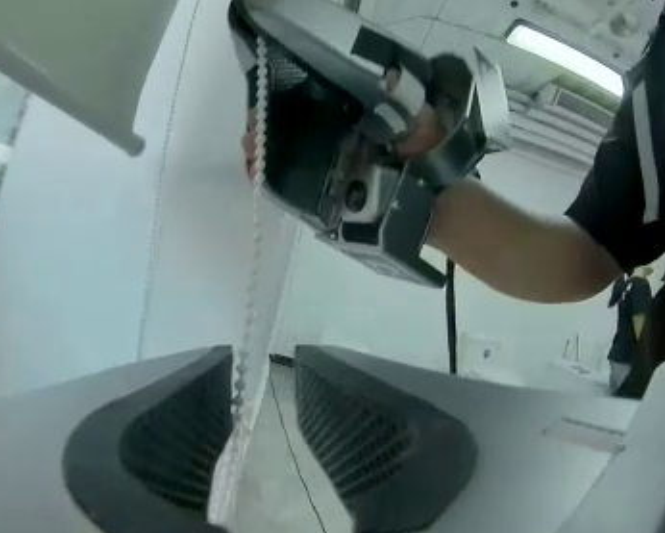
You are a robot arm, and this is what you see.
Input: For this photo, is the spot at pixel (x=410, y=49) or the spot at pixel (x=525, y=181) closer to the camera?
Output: the spot at pixel (x=410, y=49)
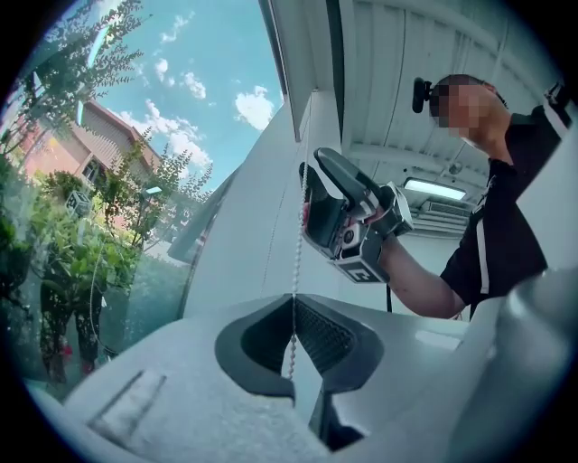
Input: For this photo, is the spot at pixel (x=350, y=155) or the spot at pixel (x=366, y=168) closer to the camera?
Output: the spot at pixel (x=350, y=155)
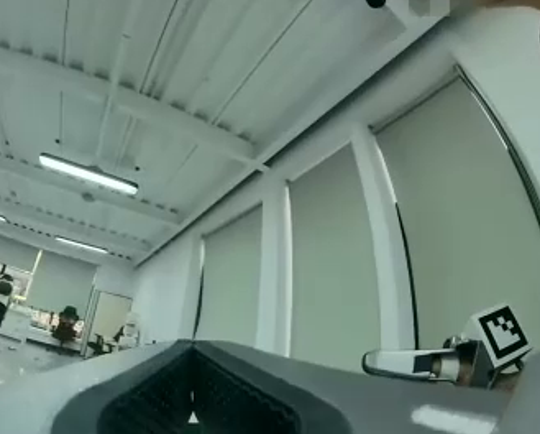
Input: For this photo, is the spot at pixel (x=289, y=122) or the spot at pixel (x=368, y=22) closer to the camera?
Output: the spot at pixel (x=368, y=22)
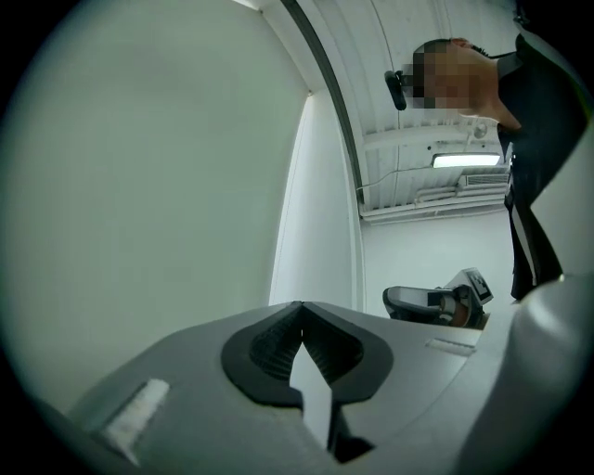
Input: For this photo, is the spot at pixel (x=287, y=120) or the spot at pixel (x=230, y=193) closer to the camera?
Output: the spot at pixel (x=230, y=193)
